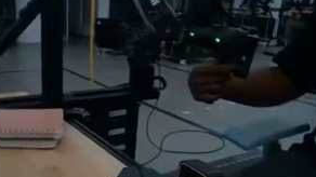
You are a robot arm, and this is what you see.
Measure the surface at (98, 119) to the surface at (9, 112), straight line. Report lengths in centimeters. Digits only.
22.1
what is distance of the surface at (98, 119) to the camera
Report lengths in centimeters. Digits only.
78.4
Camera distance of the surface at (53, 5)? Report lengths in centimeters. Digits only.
67.3
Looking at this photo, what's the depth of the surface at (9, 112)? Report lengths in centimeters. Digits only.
61.6
